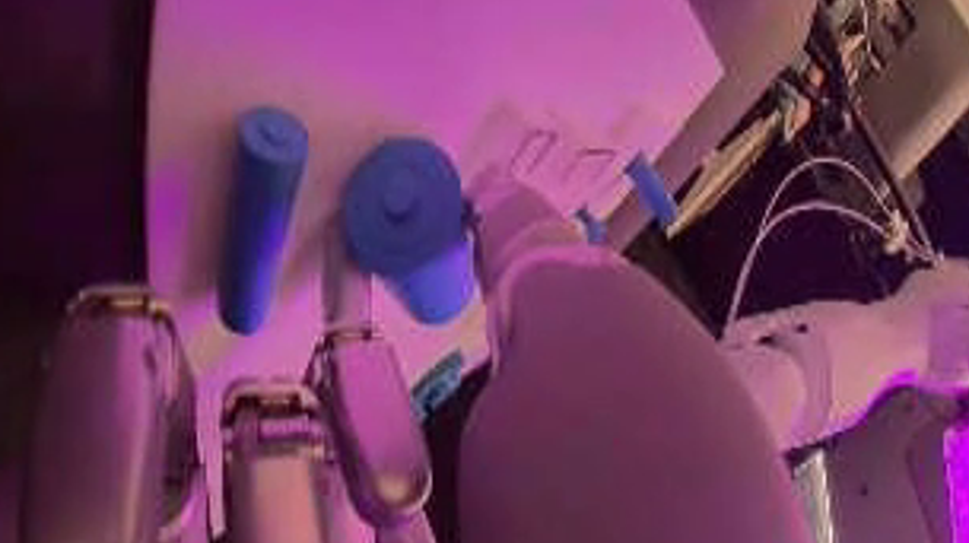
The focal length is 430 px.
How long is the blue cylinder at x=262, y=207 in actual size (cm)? Probably 5.6 centimeters.
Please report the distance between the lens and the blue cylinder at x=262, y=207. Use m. I'd say 0.087 meters.
